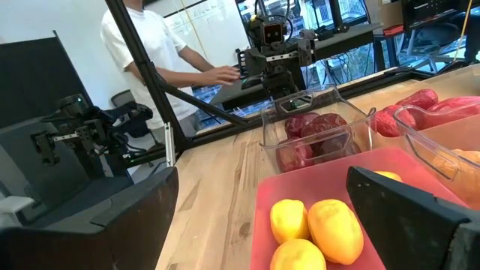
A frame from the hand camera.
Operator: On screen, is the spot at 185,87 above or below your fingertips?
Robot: above
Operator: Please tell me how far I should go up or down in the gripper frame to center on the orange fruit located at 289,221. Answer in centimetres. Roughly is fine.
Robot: down: 14 cm
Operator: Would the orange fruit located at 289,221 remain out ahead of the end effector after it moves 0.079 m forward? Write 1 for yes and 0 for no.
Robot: 1
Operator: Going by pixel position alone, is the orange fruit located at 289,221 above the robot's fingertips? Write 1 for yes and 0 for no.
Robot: 0
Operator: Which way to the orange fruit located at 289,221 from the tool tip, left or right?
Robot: right
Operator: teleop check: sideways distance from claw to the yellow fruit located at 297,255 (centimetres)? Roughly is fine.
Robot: right: 4 cm
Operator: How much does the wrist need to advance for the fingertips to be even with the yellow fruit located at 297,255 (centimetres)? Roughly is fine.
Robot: ~8 cm
